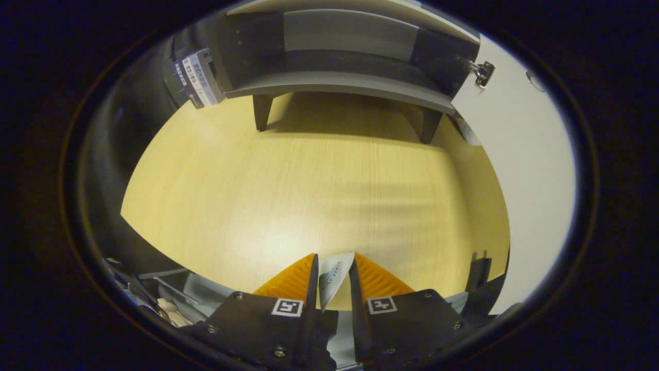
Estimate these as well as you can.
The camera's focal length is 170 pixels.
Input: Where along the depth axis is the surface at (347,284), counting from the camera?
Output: 190 mm.
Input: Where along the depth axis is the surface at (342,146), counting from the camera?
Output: 275 mm.
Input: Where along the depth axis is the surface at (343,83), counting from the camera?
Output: 184 mm.
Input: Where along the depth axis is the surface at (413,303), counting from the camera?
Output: 61 mm.
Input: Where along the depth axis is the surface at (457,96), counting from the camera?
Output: 154 mm.
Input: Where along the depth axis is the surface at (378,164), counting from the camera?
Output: 264 mm.
